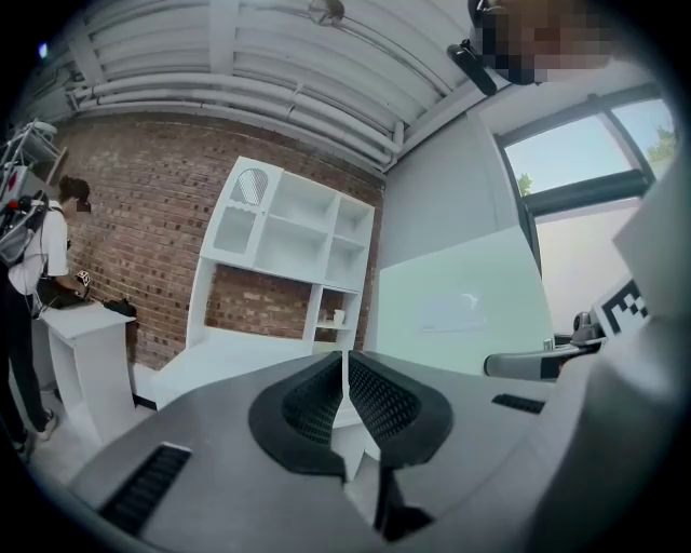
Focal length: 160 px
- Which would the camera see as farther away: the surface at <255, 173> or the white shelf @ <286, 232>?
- The white shelf @ <286, 232>, it's more distant.
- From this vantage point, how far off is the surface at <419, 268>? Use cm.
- Close to 24 centimeters.
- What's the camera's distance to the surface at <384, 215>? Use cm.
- 162 centimeters from the camera.
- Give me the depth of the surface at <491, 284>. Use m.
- I'd say 0.16 meters.
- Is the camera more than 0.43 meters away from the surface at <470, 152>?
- Yes.
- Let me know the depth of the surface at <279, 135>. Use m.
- 1.20 meters, roughly.
